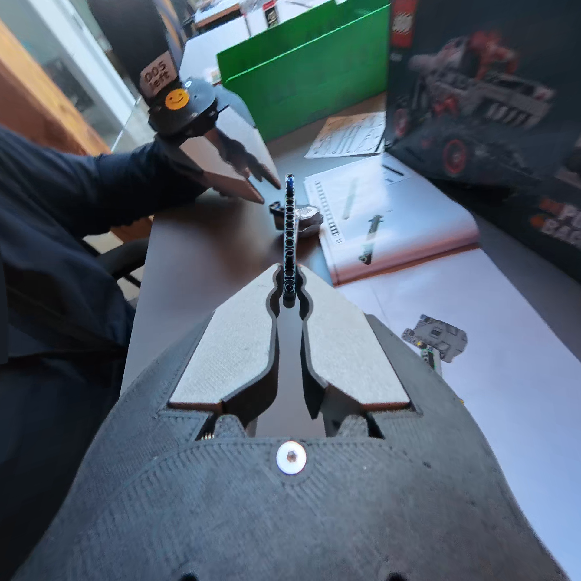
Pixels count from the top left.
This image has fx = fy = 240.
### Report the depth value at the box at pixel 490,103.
0.18 meters

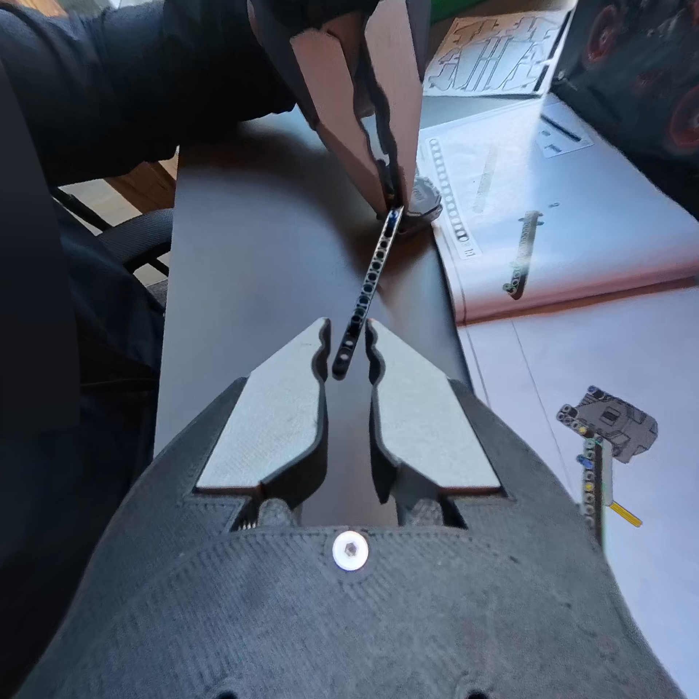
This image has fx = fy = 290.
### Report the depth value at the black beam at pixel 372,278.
0.16 meters

